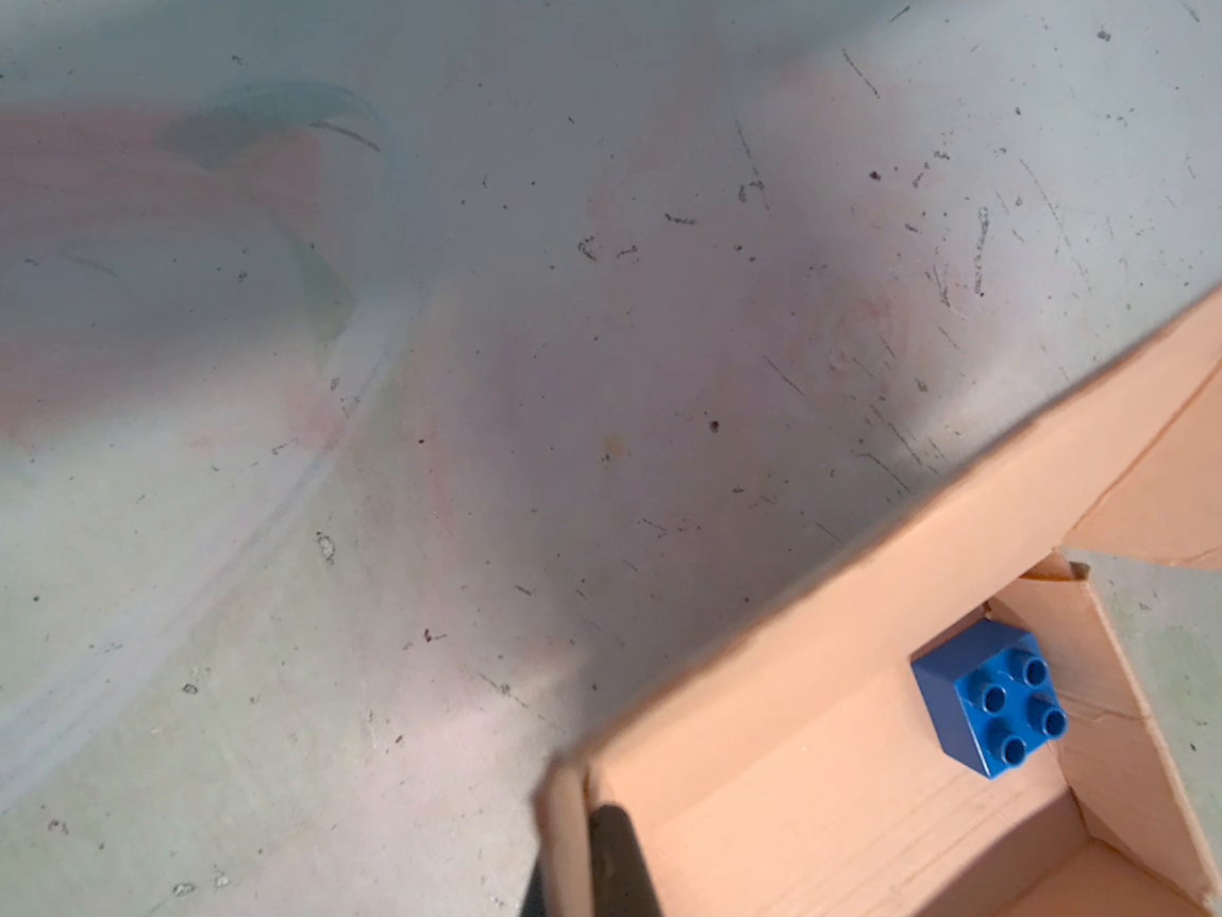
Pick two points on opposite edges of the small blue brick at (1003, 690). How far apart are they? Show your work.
Physical size: about 3.8 cm
Edges: (933, 726), (1048, 669)
Size in the image = sqrt((1048 - 933)^2 + (726 - 669)^2) = 128 px
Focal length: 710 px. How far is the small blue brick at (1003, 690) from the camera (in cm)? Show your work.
Distance = focal length * physical size / size in the image = 710 * 3.8 / 128 = 21.1 cm
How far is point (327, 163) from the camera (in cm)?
19.8
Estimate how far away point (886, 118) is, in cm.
23.8
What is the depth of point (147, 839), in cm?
18.7
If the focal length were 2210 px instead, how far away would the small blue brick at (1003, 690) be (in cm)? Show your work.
Distance = focal length * physical size / size in the image = 2210 * 3.8 / 128 = 65.6 cm
